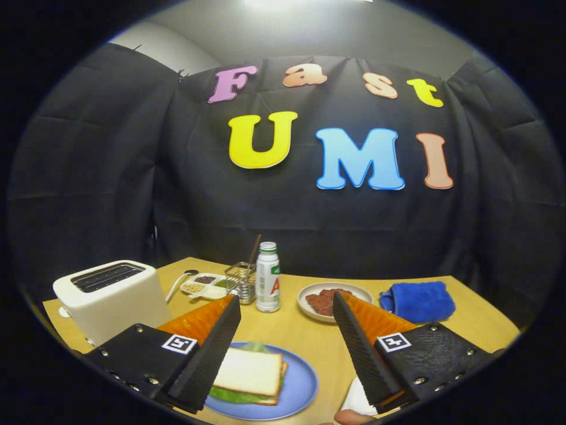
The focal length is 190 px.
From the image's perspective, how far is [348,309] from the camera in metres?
0.107

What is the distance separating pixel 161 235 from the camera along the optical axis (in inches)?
36.29

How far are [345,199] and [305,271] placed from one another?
35.5 cm

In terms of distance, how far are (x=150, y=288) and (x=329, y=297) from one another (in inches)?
16.70

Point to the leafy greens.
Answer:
(233, 395)

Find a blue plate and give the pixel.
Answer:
[301,386]

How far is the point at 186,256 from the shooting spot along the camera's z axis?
883 mm

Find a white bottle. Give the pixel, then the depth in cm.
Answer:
(267,277), 41.7 cm

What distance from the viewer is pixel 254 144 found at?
82.0cm

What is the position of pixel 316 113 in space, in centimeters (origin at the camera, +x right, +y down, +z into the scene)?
(14.8, -51.2, 74.9)

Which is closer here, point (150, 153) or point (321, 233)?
point (321, 233)

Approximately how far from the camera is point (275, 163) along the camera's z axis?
2.583 feet

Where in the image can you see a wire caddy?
(241, 282)

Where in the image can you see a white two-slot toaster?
(109,298)

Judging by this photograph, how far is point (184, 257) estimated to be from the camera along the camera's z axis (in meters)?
0.887

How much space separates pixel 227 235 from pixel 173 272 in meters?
0.303

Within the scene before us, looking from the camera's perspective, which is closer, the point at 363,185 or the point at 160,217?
the point at 363,185

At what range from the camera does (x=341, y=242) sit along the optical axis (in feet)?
2.310

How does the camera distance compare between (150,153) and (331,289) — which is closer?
(331,289)

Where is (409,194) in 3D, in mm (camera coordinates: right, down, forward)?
(496, -87, 642)

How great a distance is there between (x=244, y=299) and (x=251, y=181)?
1.762 feet

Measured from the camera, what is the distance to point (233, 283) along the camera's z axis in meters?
0.480

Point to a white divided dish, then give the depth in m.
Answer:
[206,285], 0.506 m
